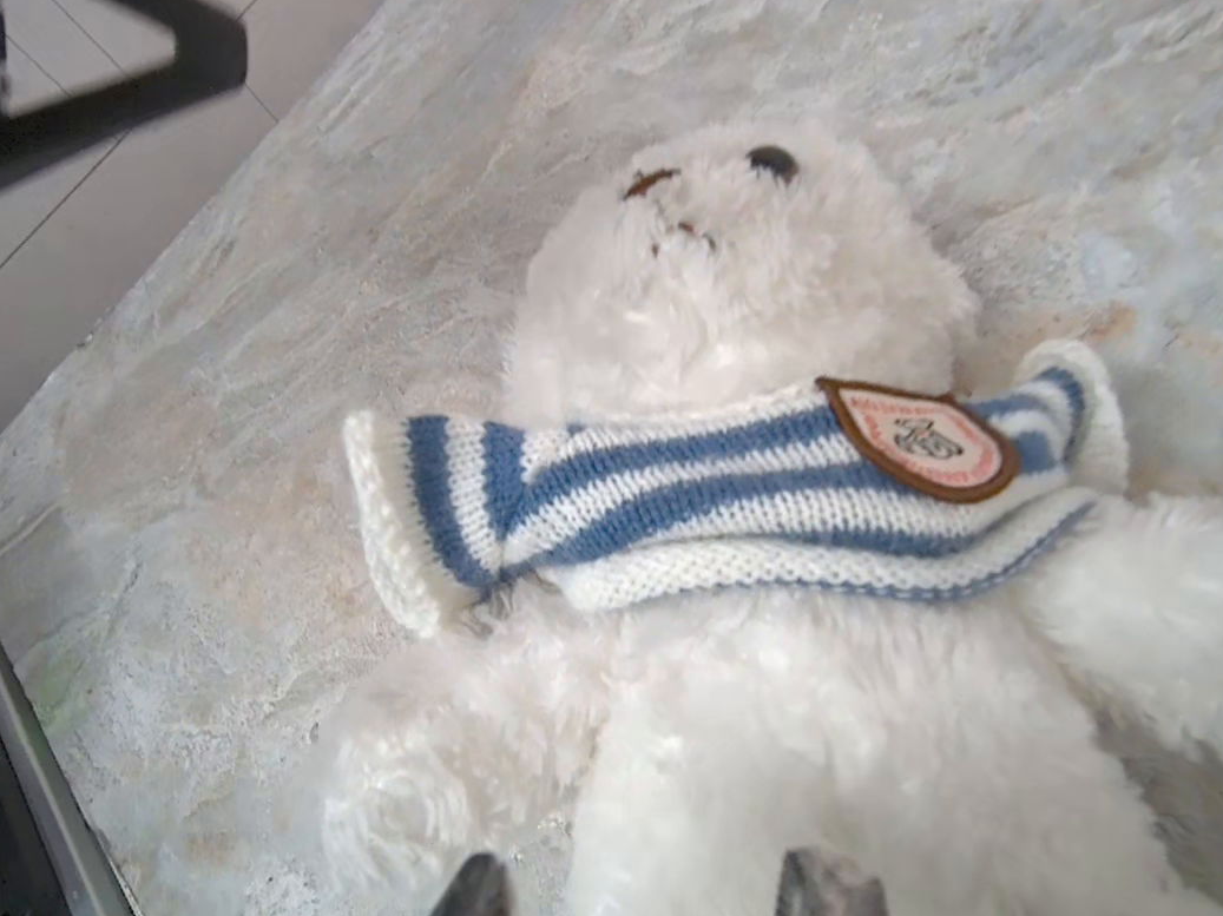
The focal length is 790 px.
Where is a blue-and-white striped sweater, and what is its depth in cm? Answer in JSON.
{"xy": [736, 495], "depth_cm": 14.8}
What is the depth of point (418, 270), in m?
0.411
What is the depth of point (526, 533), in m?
0.161
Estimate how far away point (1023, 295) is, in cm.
25.7
